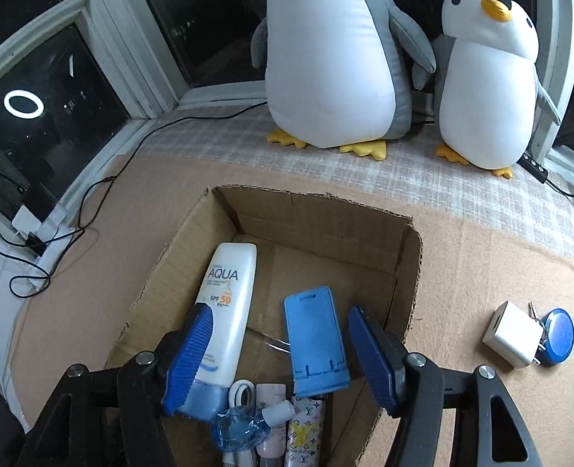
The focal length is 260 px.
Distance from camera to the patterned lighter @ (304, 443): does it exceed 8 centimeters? yes
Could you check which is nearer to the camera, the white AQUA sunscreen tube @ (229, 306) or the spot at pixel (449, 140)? the white AQUA sunscreen tube @ (229, 306)
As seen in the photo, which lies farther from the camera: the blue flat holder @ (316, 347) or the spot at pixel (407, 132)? the spot at pixel (407, 132)
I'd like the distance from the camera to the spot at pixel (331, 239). 19.8 centimeters
